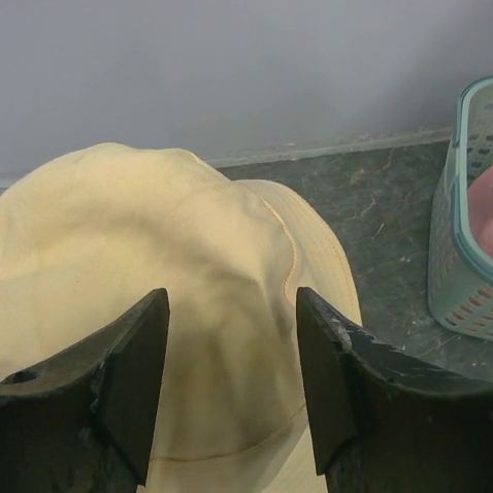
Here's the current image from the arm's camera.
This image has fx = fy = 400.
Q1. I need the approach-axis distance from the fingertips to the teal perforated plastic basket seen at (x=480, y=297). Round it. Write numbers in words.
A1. thirteen centimetres

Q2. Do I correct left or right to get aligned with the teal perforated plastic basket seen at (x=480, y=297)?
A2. right

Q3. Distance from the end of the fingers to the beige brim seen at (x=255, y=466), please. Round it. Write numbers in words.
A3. six centimetres

